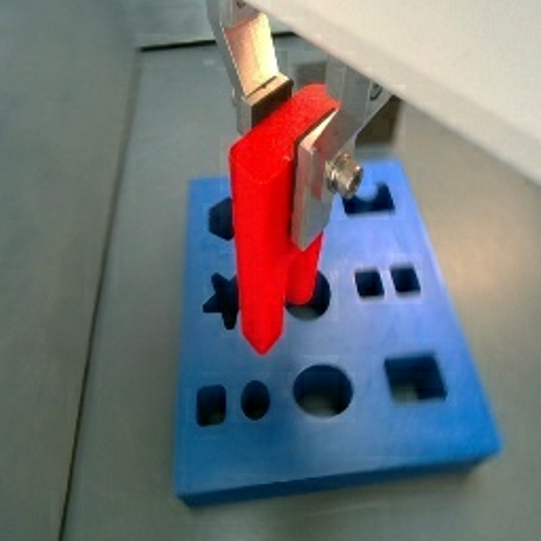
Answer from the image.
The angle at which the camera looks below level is 54 degrees.
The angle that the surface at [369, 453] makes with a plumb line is 89 degrees.
